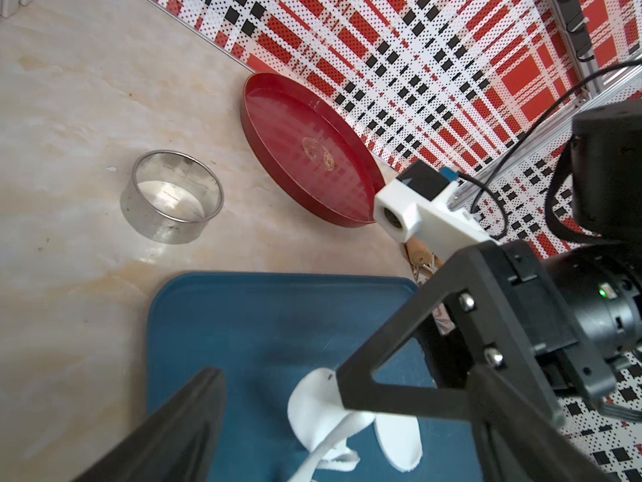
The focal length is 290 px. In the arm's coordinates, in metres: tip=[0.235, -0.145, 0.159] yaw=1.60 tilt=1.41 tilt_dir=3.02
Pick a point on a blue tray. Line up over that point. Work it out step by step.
Blue tray: at (267, 327)
Going straight down, the gripper lands at: (174, 473)
Gap right in the image ≈ 0.036 m
Gap up in the image ≈ 0.097 m
Image right, in the arm's axes = (cos(yaw), sin(yaw)) = (cos(1.60), sin(1.60)) = (-0.029, 1.000)
Image up, in the arm's axes = (-sin(yaw), cos(yaw)) = (-1.000, -0.029)
Move = gap right * image right + gap up * image up = 0.036 * (-0.029, 1.000) + 0.097 * (-1.000, -0.029) = (-0.098, 0.033) m
Target = tip + move = (0.235, -0.145) + (-0.098, 0.033) = (0.137, -0.112) m
Distance to move = sqrt((-0.098)^2 + 0.033^2) = 0.103 m
Lined up already (within 0.02 m)? 0.103 >= 0.02, so no
